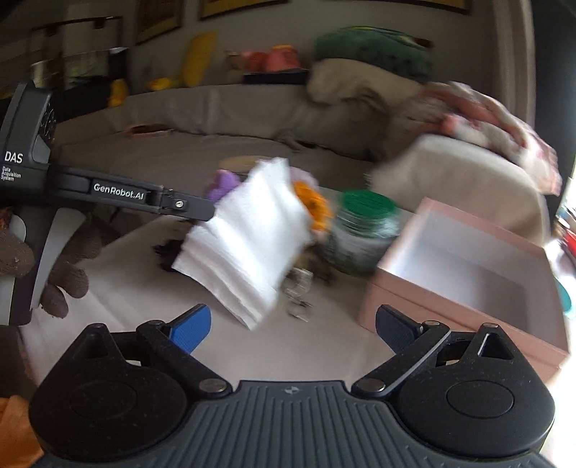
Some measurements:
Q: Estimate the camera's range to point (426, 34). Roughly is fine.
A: Approx. 79cm
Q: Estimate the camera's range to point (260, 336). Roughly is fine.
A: Approx. 22cm
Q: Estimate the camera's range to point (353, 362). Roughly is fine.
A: Approx. 20cm
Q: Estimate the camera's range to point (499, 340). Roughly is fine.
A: Approx. 7cm
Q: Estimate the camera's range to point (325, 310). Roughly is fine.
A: Approx. 25cm
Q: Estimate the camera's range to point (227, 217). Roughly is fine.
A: Approx. 22cm
